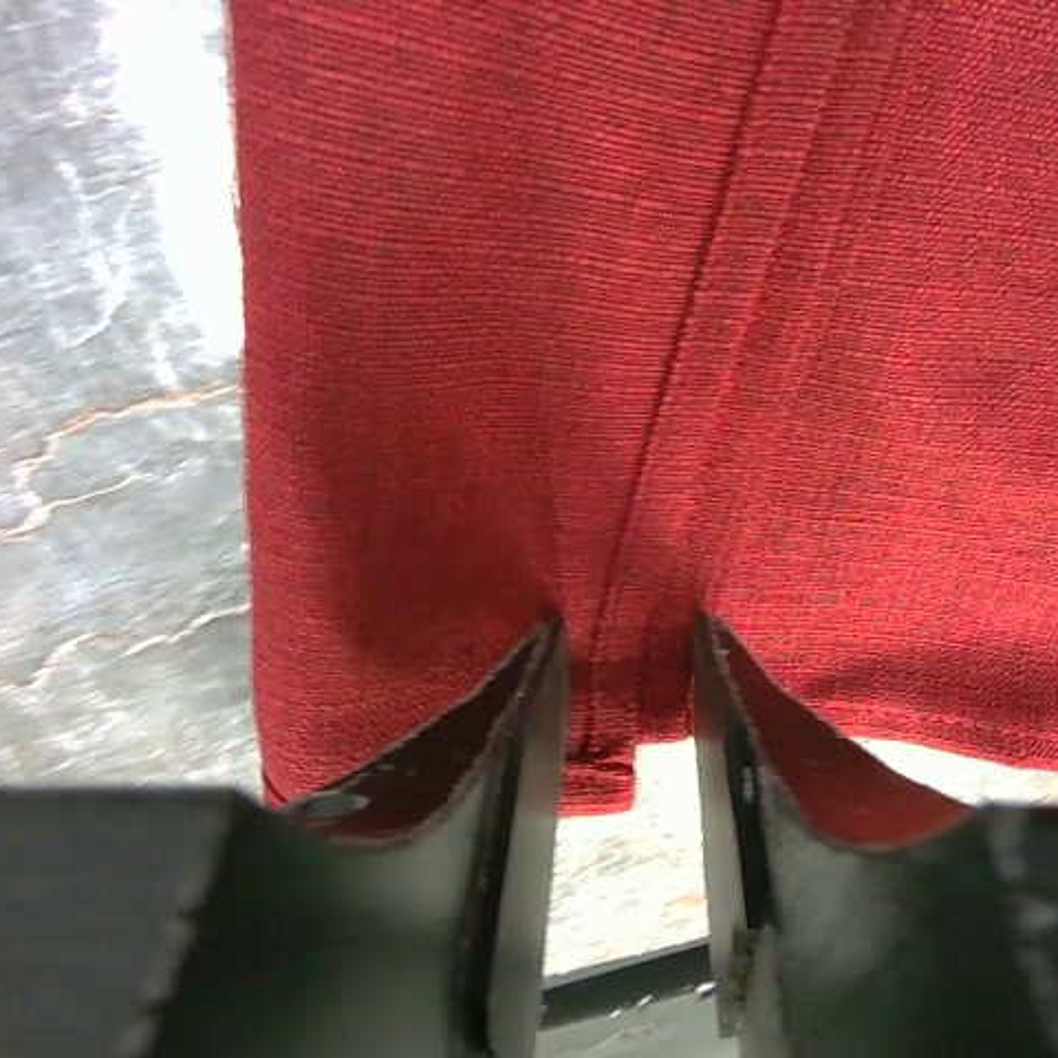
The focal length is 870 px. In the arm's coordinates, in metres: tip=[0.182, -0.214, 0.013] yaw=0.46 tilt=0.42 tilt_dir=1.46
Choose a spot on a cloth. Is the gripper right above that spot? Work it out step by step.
Cloth: at (880, 331)
Going straight down, the gripper lands at: (625, 637)
Gap right in the picture ≈ 0.039 m
Gap up in the picture ≈ 0.052 m
Picture right, in the arm's axes = (cos(yaw), sin(yaw)) = (cos(0.46), sin(0.46)) = (0.896, 0.444)
Picture up, in the arm's axes = (-sin(yaw), cos(yaw)) = (-0.444, 0.896)
Move = gap right · picture right + gap up · picture up = 0.039 · (0.896, 0.444) + 0.052 · (-0.444, 0.896) = (0.012, 0.064) m
New position = tip + move = (0.182, -0.214) + (0.012, 0.064) = (0.194, -0.150) m
Length of the move = √(0.012² + 0.064²) = 0.065 m
Lined up (within 0.02 m)? 0.065 ≥ 0.02, so no
